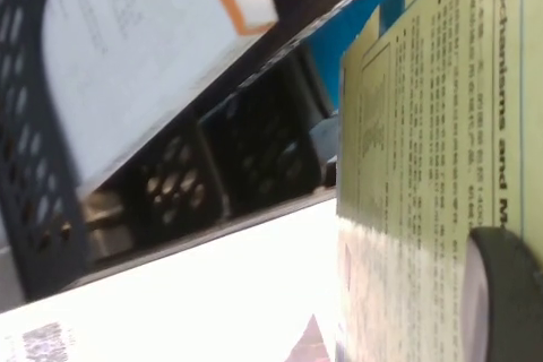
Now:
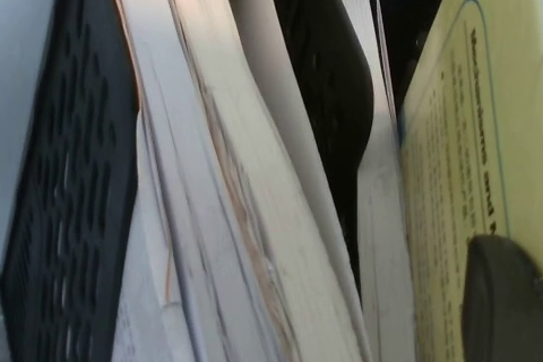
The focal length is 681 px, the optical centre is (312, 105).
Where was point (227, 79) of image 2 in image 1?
out of view
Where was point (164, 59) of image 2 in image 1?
out of view
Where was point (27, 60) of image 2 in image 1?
out of view
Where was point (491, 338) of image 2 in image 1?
on the gripper
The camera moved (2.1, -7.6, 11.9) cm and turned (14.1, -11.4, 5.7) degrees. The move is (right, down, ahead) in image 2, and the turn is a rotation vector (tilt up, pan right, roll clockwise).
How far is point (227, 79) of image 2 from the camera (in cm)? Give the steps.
Same point in image 1: out of view, so can't triangulate
Depth by eye ≈ 19.7 cm
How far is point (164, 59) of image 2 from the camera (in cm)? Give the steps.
Same point in image 1: out of view, so can't triangulate
Depth by eye ≈ 19.1 cm
